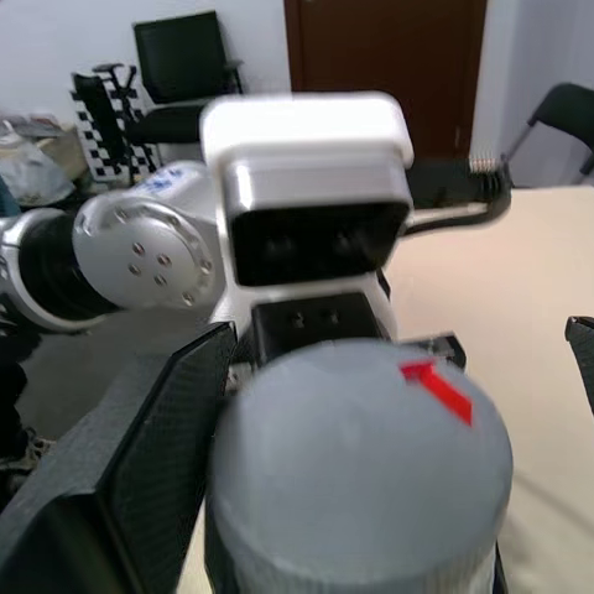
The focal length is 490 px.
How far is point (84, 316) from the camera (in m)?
0.251
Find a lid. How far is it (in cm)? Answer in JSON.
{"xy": [360, 465], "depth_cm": 7.1}
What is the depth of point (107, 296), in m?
0.231
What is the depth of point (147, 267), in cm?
21.5
